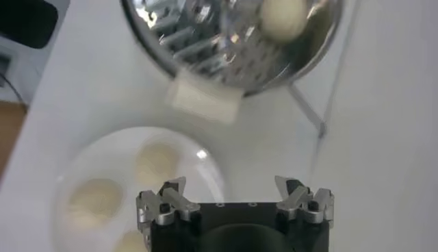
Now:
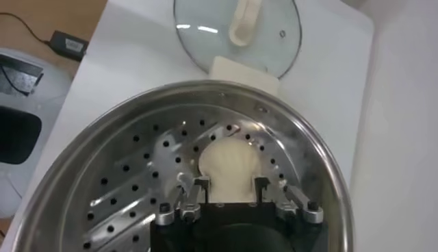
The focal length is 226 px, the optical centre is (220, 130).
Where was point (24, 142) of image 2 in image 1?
[42, 29]
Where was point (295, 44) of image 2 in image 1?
out of view
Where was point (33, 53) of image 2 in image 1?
out of view
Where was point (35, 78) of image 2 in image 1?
out of view
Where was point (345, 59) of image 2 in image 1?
out of view
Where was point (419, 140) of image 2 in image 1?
out of view
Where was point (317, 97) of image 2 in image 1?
out of view
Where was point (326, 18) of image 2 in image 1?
out of view
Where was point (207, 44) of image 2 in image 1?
out of view
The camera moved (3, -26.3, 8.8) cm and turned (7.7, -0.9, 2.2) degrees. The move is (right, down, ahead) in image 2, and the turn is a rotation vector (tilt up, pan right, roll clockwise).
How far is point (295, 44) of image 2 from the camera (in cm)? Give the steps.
In image 1: out of view, so can't triangulate
Depth by eye ≈ 50.6 cm
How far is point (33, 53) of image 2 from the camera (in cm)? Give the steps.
In image 1: out of view, so can't triangulate
Depth by eye ≈ 99.0 cm
